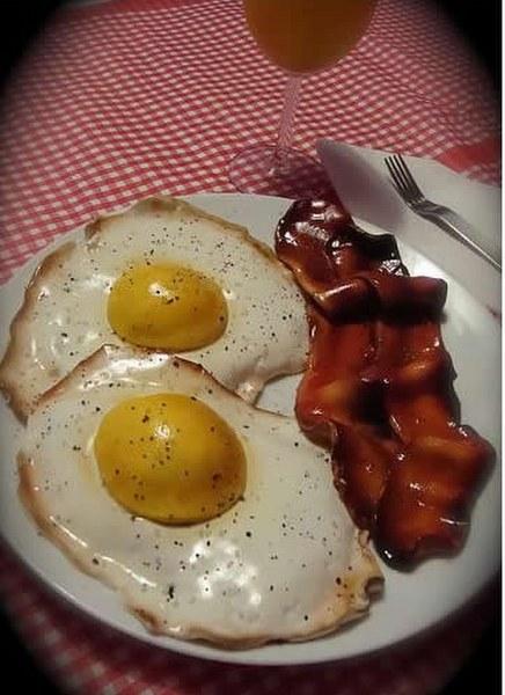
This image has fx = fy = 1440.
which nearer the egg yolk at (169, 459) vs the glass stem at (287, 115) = the egg yolk
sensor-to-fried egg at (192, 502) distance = 665 mm
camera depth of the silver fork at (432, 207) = 866 mm
